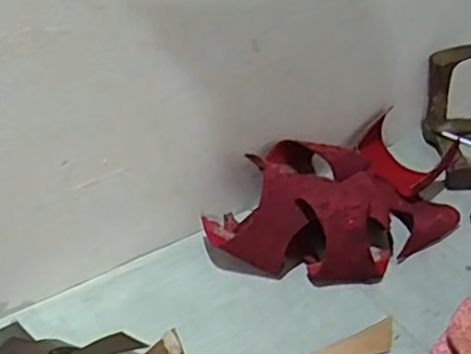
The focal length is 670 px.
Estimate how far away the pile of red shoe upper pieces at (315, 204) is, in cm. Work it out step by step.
Endpoints: (201, 223), (458, 147)
Actual size ≈ 34.3 cm
Apparent size = sqrt((458 - 201)^2 + (223 - 147)^2) = 268 px
Depth = focal length * actual size / apparent size = 670 * 34.3 / 268 = 85.7 cm
